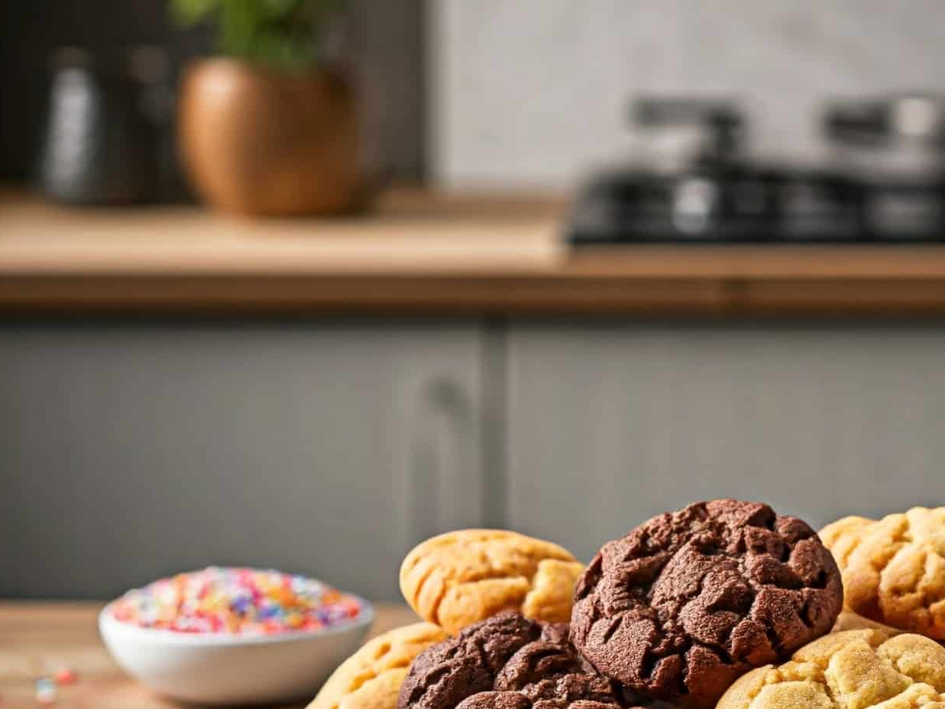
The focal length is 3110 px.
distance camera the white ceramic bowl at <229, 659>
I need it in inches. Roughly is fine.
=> Roughly 38 inches
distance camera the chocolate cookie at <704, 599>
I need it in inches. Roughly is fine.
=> Roughly 30 inches
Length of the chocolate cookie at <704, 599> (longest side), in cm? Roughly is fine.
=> Roughly 7 centimetres
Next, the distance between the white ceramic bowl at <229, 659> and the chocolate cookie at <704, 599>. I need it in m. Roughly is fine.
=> Roughly 0.26 metres
